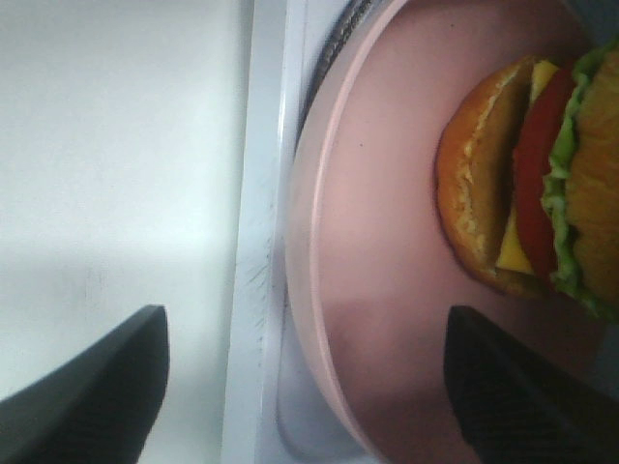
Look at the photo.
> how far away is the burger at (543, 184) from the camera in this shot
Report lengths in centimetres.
Around 17.1 centimetres
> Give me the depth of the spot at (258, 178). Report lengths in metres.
Around 0.189 metres
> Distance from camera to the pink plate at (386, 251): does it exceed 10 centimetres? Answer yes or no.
Yes
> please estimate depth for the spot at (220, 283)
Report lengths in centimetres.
Around 22.1 centimetres
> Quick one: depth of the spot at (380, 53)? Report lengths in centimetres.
Around 18.8 centimetres
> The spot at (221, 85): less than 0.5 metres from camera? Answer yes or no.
Yes
